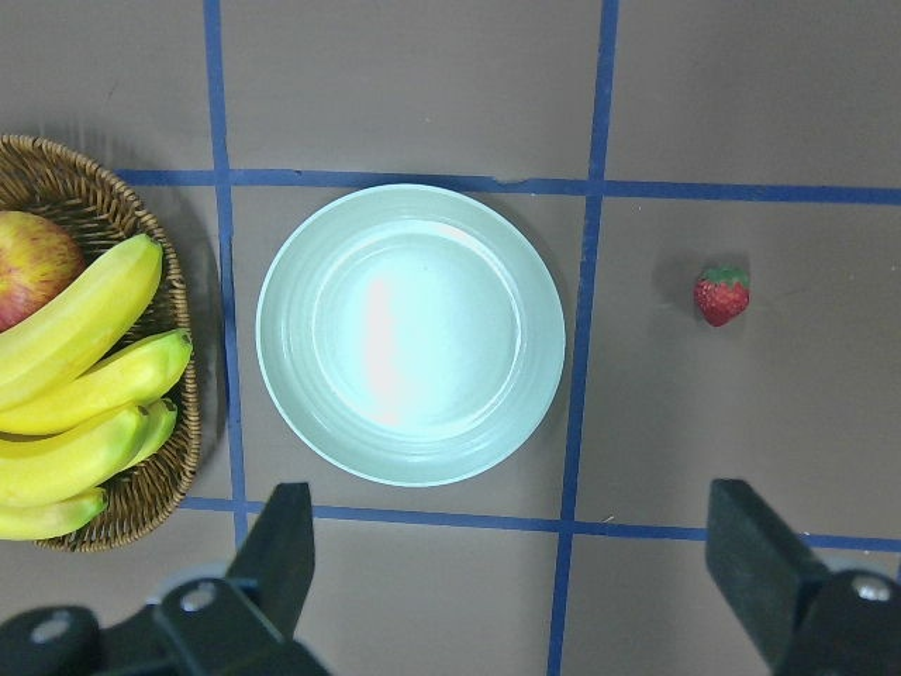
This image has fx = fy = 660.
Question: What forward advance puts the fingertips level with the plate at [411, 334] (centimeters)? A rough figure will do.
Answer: 28 cm

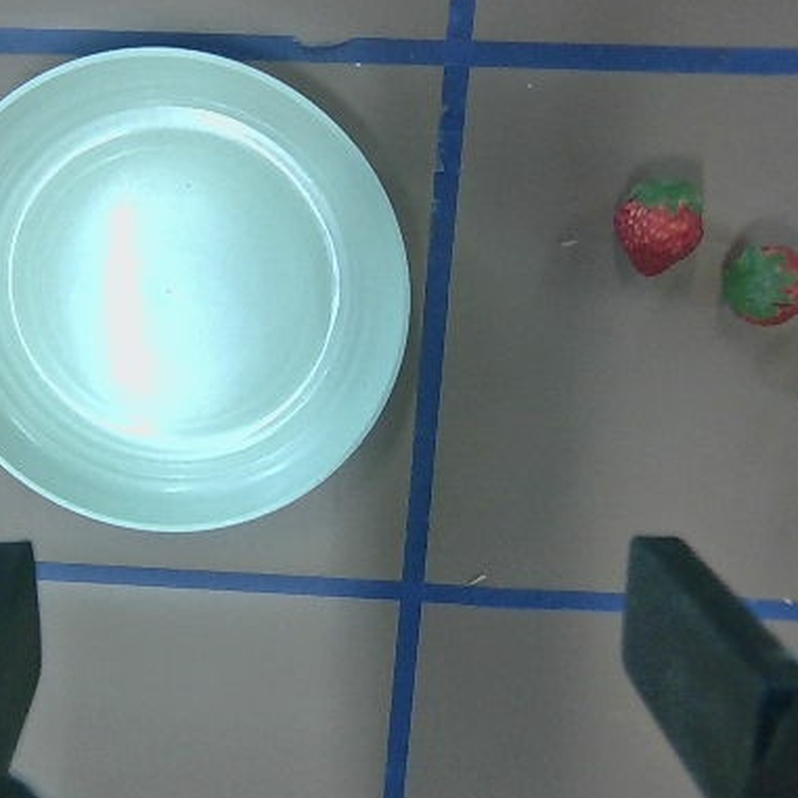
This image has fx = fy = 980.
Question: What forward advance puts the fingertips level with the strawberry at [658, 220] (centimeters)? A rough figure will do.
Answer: 22 cm

